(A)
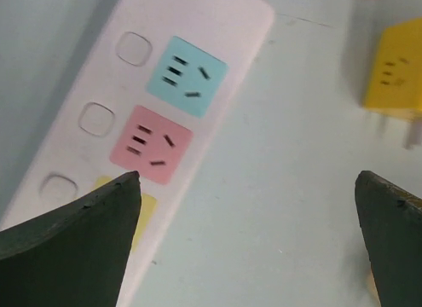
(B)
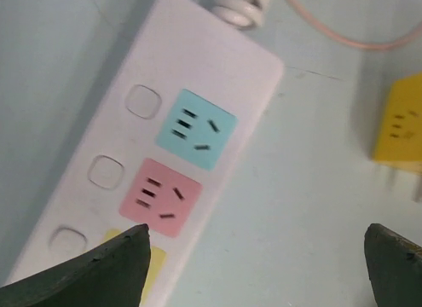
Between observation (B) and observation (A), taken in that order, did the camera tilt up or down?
down
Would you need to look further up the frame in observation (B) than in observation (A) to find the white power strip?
no
